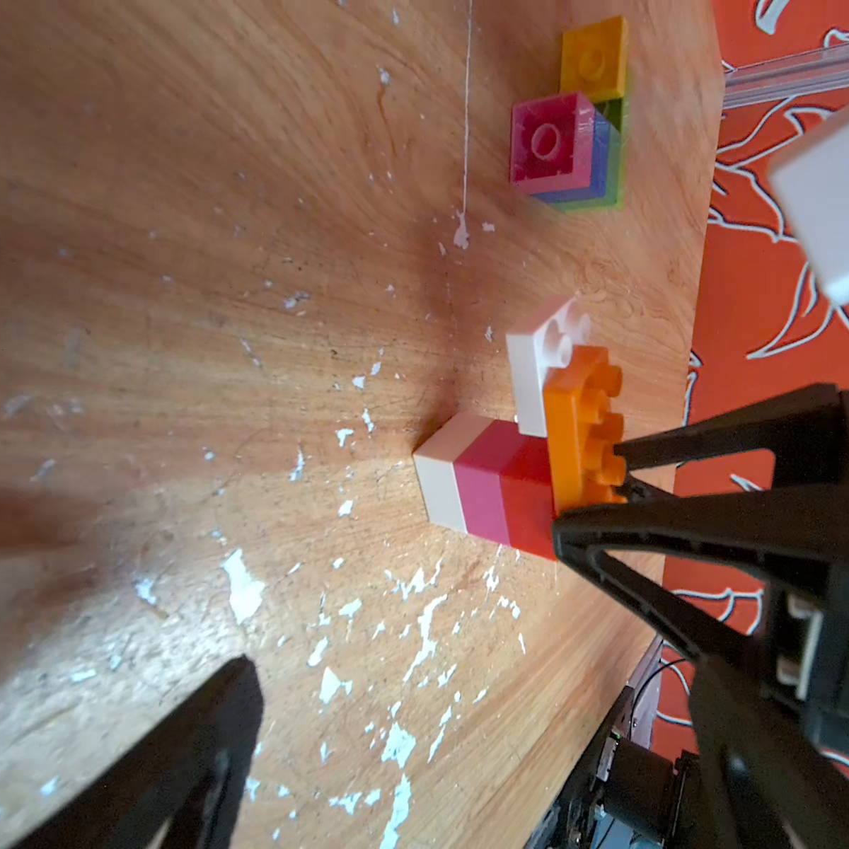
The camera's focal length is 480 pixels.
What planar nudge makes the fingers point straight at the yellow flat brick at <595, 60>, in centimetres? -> right by 6.1; up by 12.7
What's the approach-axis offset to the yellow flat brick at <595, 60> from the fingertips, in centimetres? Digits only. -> 22.2
